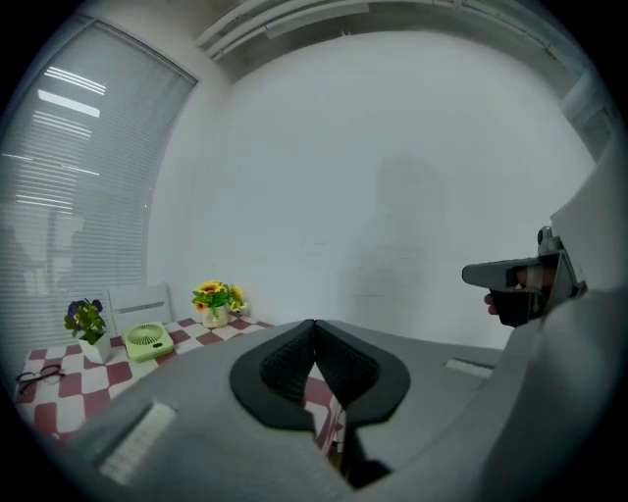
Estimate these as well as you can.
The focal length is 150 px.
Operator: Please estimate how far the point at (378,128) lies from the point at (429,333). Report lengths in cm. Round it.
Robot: roughly 70 cm
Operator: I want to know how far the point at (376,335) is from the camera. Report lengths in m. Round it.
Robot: roughly 0.08 m
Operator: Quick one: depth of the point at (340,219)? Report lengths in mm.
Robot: roughly 453 mm
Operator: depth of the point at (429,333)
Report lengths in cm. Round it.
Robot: roughly 34 cm
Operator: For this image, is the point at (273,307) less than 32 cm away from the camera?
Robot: no
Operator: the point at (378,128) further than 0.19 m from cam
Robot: yes
